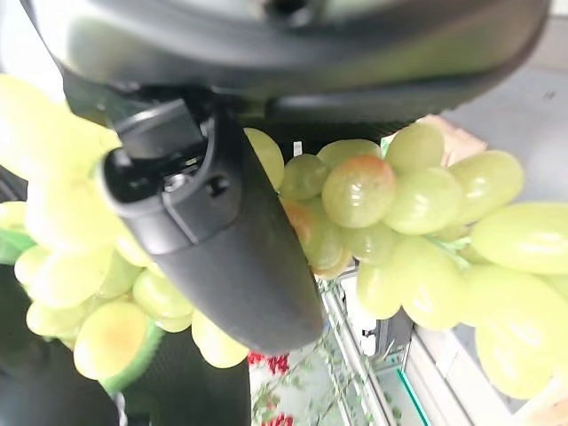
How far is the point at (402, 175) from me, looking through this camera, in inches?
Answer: Depth: 3.4 inches.
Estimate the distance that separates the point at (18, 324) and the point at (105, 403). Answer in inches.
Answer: 2.2 inches
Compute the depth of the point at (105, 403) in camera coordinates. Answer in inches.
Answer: 5.0 inches or so.
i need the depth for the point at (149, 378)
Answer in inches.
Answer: I'd estimate 6.0 inches.
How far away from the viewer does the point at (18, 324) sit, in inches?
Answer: Looks like 4.2 inches.
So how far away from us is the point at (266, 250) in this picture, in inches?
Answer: Close to 2.4 inches.
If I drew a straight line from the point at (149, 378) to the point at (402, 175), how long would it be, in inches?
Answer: That's roughly 6.7 inches.
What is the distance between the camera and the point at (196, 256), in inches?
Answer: I'd say 2.2 inches.
